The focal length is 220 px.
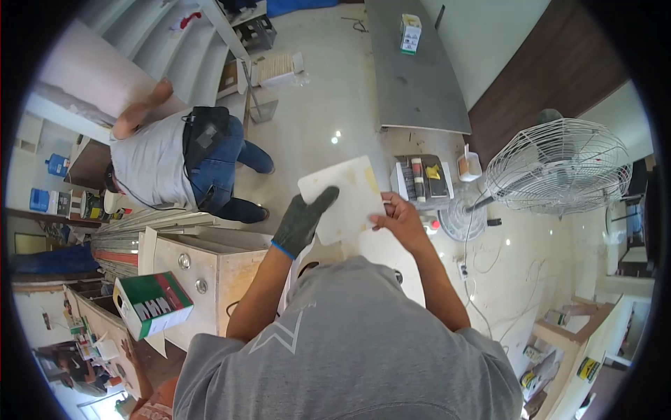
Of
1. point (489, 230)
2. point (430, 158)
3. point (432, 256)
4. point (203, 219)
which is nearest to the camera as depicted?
point (432, 256)

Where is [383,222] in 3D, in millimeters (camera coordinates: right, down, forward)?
(89, 5, 387)

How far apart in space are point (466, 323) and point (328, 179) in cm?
40.1

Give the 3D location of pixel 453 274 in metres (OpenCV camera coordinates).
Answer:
(0.807, 0.367, 1.266)

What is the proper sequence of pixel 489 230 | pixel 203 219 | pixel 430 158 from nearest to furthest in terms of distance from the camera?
pixel 430 158, pixel 489 230, pixel 203 219

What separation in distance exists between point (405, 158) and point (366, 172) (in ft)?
2.836

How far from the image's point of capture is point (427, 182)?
3.515ft

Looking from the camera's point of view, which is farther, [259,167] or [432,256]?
[259,167]

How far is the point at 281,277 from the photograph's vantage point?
364mm

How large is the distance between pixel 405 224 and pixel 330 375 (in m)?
0.290

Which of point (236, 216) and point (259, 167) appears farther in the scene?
point (259, 167)

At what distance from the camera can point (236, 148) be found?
0.679 meters

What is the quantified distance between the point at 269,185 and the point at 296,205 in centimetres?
117.2

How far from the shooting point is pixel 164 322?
400mm

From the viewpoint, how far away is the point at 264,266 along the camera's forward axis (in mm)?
348

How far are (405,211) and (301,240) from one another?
19.4 centimetres

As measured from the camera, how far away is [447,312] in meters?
0.344

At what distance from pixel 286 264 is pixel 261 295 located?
7.3 centimetres

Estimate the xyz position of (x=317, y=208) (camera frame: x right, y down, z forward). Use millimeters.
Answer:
(-29, -19, 354)

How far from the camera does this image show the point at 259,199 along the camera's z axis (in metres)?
1.446

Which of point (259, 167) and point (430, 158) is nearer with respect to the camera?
point (430, 158)

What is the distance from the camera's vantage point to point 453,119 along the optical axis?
2.854 ft

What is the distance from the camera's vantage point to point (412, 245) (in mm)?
378
